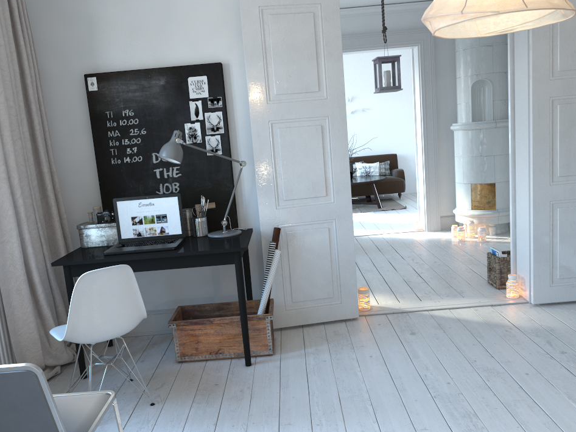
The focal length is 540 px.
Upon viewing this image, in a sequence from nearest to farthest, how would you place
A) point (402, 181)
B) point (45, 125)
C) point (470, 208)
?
1. point (45, 125)
2. point (470, 208)
3. point (402, 181)

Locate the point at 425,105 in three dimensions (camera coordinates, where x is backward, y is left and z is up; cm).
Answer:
(-674, -171, 137)

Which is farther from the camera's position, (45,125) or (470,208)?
(470,208)

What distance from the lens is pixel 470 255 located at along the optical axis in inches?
220

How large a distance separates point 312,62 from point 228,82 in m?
0.60

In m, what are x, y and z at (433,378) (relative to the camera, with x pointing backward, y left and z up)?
(-2.97, -0.80, -0.89)

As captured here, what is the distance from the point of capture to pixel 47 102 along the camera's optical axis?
3.79 m

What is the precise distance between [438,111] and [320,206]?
365 cm

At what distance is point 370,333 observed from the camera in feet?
12.1

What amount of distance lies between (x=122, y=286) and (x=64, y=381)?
1032mm

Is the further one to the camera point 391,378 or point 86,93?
point 86,93

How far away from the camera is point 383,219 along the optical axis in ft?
26.8

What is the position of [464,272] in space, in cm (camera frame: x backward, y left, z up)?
(-498, -162, -52)

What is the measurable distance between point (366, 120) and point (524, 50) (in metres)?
6.97

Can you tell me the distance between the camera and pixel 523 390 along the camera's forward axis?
2.78 m

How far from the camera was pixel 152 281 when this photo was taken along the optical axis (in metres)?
3.99

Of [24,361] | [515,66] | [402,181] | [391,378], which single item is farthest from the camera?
[402,181]

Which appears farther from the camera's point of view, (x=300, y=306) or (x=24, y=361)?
(x=300, y=306)

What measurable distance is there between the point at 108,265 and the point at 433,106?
15.9 ft

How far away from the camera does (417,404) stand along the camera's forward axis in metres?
2.71

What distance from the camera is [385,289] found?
466 centimetres

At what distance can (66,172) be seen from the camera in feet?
12.7

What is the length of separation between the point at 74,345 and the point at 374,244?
12.5ft
